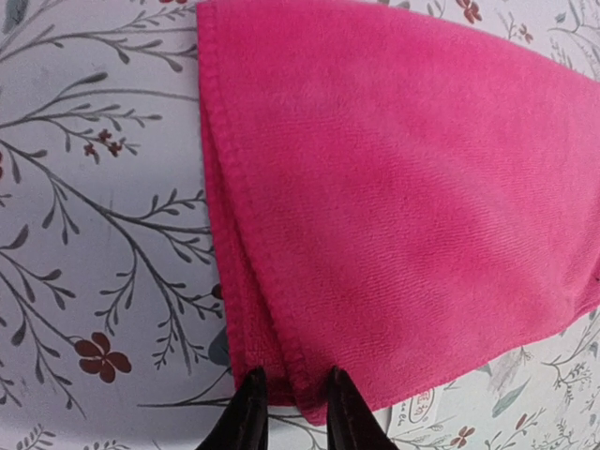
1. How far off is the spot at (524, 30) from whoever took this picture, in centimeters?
around 12.4 centimeters
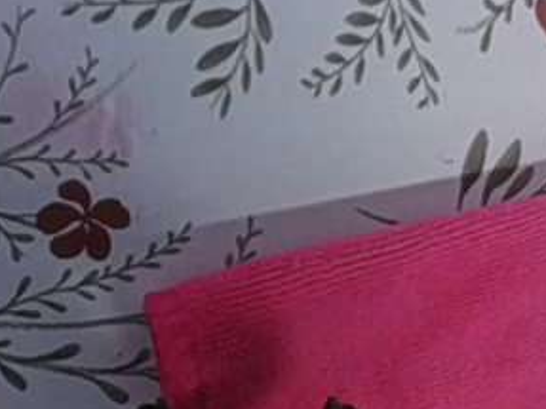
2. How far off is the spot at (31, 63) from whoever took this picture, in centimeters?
around 10.2 centimeters
